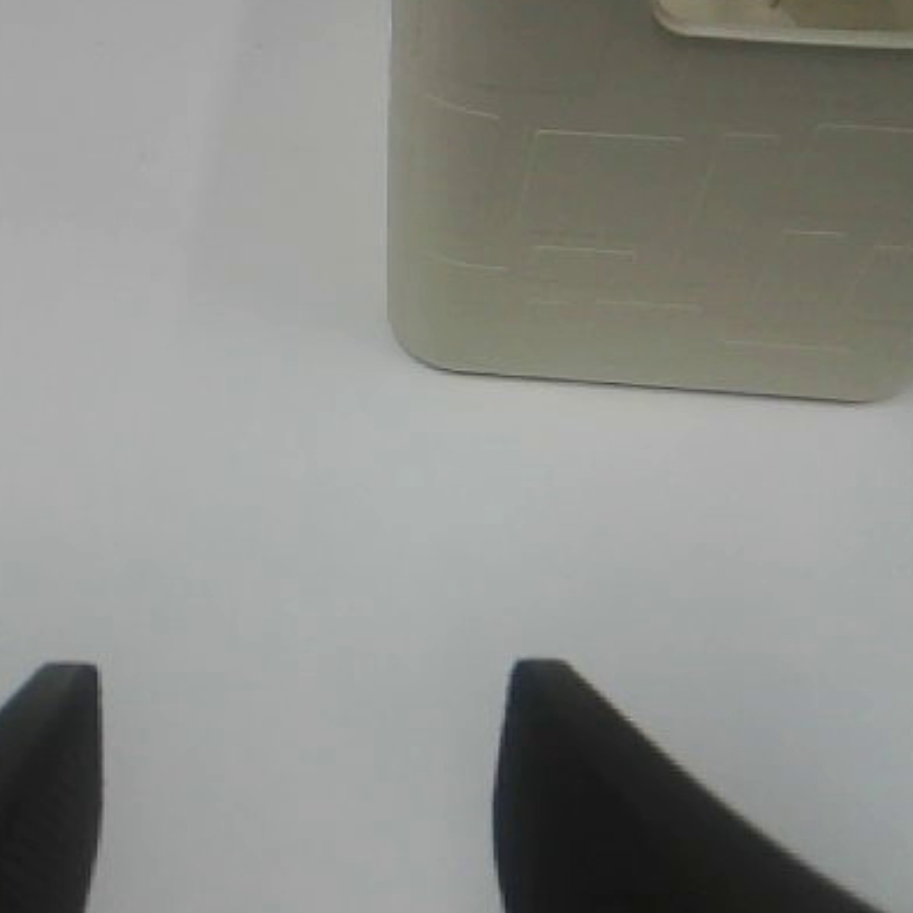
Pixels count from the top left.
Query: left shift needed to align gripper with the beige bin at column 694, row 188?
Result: No
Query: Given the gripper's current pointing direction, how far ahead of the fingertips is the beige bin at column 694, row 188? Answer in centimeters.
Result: 25.4 centimeters
